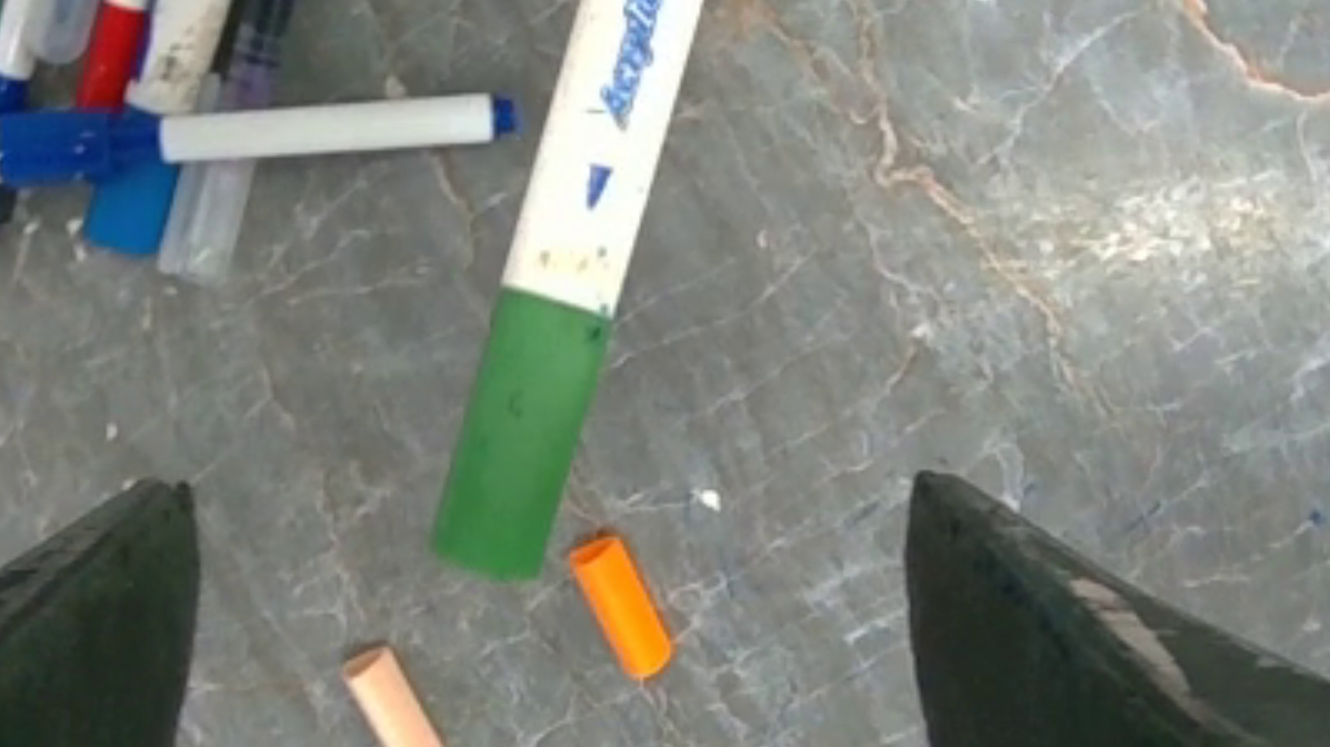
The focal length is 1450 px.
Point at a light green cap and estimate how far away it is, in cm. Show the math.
Pixel: (548, 341)
Edges: (482, 571), (558, 304)
Span in the image = sqrt((558 - 482)^2 + (571 - 304)^2) = 278 px
Actual span: about 2.9 cm
Depth = focal length * actual span / span in the image = 1450 * 2.9 / 278 = 15.1 cm
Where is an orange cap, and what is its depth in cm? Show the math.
Pixel: (608, 575)
Edges: (590, 540), (655, 672)
Span in the image = sqrt((655 - 590)^2 + (672 - 540)^2) = 147 px
Actual span: about 3.3 cm
Depth = focal length * actual span / span in the image = 1450 * 3.3 / 147 = 32.6 cm
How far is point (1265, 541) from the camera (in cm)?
30.7
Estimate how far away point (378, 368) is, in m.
0.317
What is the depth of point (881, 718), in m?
0.325
